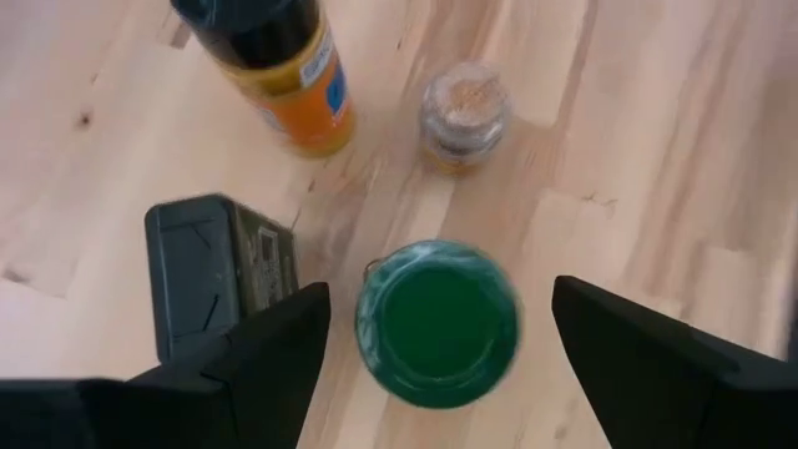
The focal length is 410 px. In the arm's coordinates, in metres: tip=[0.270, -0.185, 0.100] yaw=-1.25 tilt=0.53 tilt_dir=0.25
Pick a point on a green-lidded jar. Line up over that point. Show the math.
Green-lidded jar: pixel (437, 326)
Where the gripper would land: (438, 299)
Gap right in the image ≈ 0.000 m
Gap up in the image ≈ -0.007 m
Image right, in the arm's axes = (cos(yaw), sin(yaw)) = (cos(-1.25), sin(-1.25)) = (0.315, -0.949)
Image up, in the arm's axes = (-sin(yaw), cos(yaw)) = (0.949, 0.315)
Move = gap right * image right + gap up * image up = 0.000 * (0.315, -0.949) + (-0.007) * (0.949, 0.315) = (-0.007, -0.002) m
Goal = tip + move = (0.270, -0.185) + (-0.007, -0.002) = (0.263, -0.187) m
Distance to move = sqrt((-0.007)^2 + (-0.002)^2) = 0.007 m
Lined up before the move (within 0.02 m)? 0.007 < 0.02, so yes
